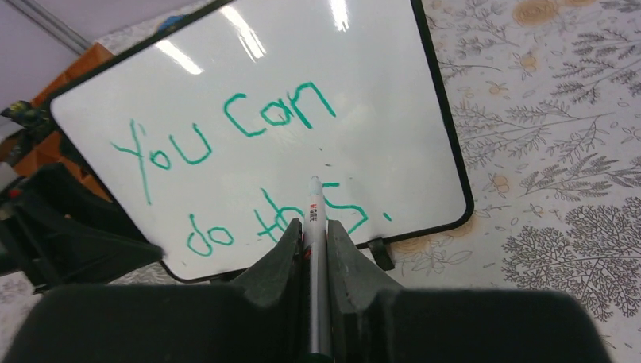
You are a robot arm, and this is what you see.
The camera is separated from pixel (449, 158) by 9 inches.
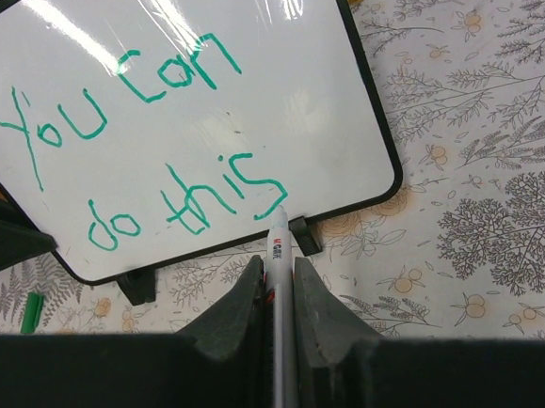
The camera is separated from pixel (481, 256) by 10 inches.
